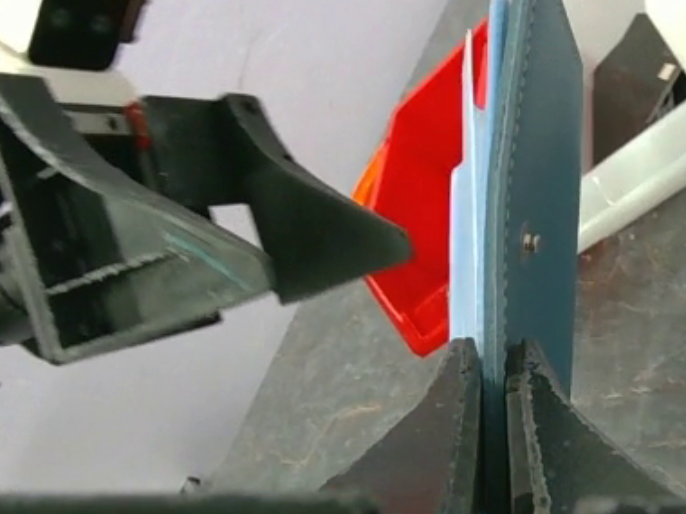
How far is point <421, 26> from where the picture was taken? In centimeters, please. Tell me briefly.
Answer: Point <421, 26> is at a depth of 93.0 cm.
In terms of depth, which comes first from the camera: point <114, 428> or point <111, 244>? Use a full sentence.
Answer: The nearer to the camera, of point <114, 428> and point <111, 244>, is point <111, 244>.
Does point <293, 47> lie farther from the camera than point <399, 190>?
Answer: yes
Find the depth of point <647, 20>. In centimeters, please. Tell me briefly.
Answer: The image puts point <647, 20> at a depth of 41.7 cm.
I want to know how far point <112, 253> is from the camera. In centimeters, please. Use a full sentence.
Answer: From the viewpoint of this photo, point <112, 253> is 28.4 cm away.
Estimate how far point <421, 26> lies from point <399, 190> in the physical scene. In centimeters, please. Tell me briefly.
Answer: The distance of point <399, 190> from point <421, 26> is about 48.5 cm.
